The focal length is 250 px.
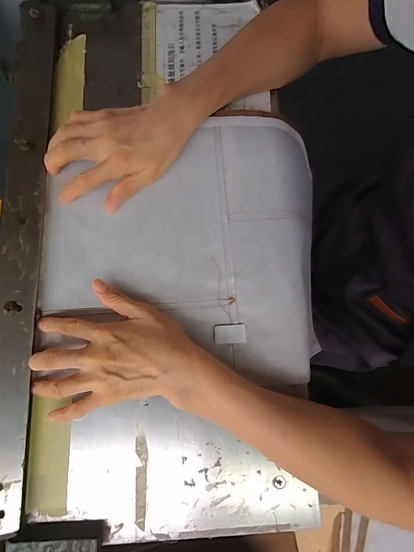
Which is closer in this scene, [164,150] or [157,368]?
[157,368]

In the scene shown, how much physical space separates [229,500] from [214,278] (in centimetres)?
21.6

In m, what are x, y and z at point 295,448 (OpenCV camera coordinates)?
(0.071, 0.138, 0.203)

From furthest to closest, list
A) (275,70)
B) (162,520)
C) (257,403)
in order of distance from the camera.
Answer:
1. (275,70)
2. (162,520)
3. (257,403)

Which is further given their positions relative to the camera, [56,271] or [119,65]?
[119,65]

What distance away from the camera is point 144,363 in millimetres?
224

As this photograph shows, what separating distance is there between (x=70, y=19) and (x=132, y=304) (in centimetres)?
40.4

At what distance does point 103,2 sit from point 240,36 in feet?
0.699

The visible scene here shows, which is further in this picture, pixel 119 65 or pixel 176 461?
pixel 119 65

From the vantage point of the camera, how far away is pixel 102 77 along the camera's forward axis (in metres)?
0.328

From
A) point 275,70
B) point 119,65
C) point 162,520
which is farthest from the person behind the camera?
point 119,65

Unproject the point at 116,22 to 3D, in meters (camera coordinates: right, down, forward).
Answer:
(-0.125, -0.351, 0.350)

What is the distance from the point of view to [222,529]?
238 millimetres

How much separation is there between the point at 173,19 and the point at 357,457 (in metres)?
0.542

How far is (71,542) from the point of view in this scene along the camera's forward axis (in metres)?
0.226

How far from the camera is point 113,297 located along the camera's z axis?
0.837ft

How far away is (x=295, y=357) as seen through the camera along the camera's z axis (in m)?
0.264

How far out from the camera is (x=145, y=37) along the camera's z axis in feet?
1.124

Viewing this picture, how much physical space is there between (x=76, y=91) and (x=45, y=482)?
17.41 inches

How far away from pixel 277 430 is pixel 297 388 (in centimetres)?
6.5

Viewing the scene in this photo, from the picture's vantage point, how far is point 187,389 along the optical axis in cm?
21.5

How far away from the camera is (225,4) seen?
0.350 m

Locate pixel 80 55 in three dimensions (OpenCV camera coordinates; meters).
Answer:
(-0.167, -0.291, 0.334)
